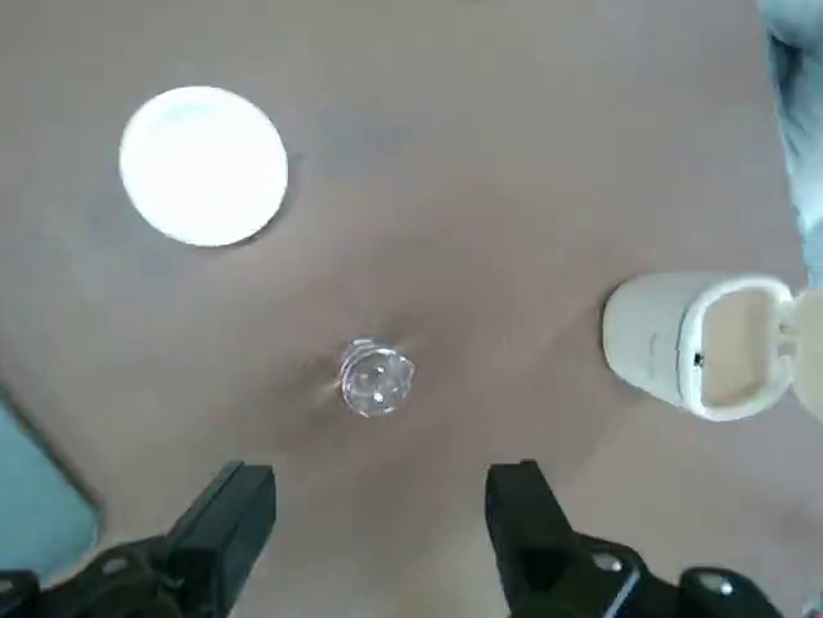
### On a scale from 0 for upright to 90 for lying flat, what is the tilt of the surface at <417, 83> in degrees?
90 degrees.

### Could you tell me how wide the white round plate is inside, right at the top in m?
0.108 m.

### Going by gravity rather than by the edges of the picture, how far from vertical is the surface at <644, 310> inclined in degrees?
5 degrees.

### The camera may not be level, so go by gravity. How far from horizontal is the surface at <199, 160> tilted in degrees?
5 degrees.

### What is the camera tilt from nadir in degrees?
19 degrees.

